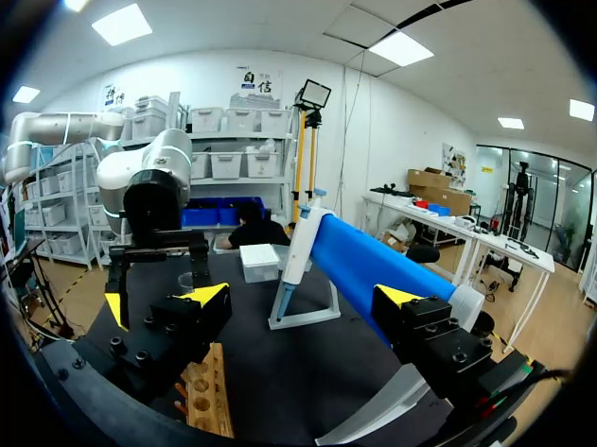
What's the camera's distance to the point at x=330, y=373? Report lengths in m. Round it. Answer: roughly 0.3 meters
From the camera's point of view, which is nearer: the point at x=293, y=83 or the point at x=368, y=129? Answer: the point at x=293, y=83
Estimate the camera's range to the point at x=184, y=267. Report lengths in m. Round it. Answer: roughly 0.6 meters
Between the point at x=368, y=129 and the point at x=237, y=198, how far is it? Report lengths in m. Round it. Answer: roughly 2.0 meters
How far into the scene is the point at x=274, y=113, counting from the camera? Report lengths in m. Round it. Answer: roughly 1.6 meters
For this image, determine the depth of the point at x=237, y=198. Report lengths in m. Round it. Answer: roughly 2.2 meters
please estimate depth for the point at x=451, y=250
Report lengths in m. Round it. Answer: roughly 2.5 meters
